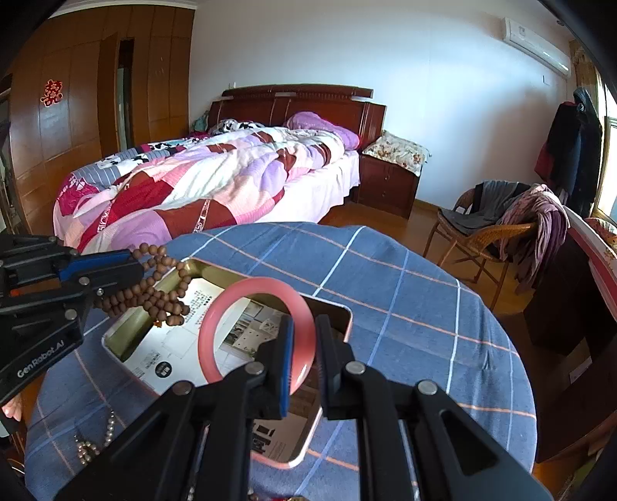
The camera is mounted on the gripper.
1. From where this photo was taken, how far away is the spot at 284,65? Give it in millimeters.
1846 mm from the camera.
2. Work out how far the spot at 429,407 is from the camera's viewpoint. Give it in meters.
0.05 m.
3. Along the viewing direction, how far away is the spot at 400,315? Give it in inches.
It's roughly 10 in from the lens.
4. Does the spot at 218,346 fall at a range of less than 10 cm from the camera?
nope
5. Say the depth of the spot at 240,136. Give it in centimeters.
Depth: 131 cm.
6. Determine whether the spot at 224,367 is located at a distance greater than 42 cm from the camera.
nope
